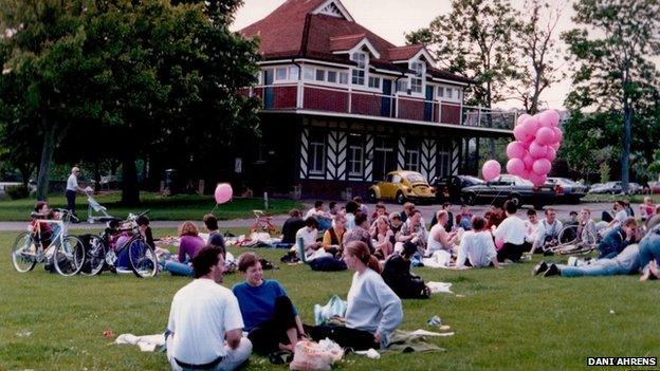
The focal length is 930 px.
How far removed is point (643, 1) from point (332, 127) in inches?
972

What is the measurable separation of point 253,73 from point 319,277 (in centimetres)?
2877

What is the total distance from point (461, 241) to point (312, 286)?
5094 mm

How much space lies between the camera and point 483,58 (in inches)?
2778

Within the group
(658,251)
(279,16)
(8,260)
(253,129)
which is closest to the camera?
(658,251)

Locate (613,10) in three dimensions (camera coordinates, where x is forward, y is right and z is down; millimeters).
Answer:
(60969, 18673, -11544)

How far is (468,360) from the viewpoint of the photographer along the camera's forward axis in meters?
9.65

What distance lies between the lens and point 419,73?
55219 mm

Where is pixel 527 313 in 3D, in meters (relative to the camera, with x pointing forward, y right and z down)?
(12.66, 2.69, 1.75)

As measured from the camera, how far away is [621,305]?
42.8ft

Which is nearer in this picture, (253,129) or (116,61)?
(116,61)

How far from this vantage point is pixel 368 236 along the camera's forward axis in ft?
59.3

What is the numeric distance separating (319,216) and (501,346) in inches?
645

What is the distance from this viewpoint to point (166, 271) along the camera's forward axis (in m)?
19.0

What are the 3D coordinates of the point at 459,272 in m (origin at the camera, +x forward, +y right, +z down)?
(19.02, 2.66, 1.78)

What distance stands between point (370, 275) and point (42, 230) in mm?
10620

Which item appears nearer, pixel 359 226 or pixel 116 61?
pixel 359 226

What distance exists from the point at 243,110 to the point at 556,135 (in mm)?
21146

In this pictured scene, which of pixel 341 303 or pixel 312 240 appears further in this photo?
pixel 312 240

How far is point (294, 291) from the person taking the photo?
15602 millimetres

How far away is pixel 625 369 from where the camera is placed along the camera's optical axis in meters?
9.00

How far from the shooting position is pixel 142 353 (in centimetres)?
1019

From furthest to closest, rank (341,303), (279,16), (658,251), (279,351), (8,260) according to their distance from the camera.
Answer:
(279,16) > (8,260) > (658,251) > (341,303) > (279,351)
